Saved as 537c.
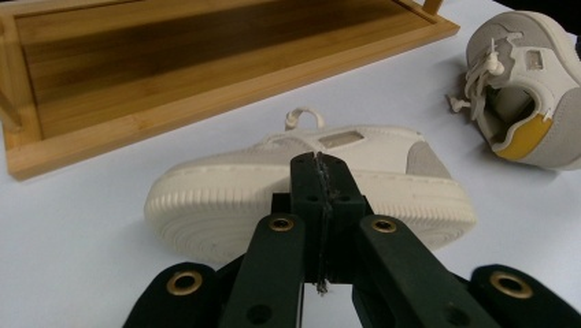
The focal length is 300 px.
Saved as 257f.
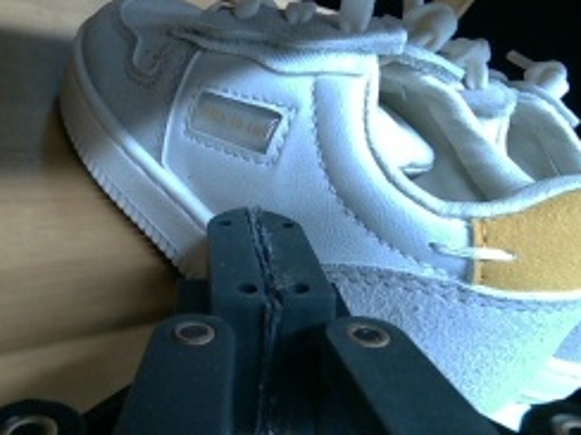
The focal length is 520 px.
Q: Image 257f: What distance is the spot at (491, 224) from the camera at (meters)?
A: Somewhere near 0.109m.
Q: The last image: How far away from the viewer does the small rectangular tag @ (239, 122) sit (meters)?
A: 0.123m or so.
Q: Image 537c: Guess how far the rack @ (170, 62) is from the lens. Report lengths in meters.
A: Approximately 0.272m.
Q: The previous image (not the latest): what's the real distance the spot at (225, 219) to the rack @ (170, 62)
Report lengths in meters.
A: Roughly 0.213m in a straight line.
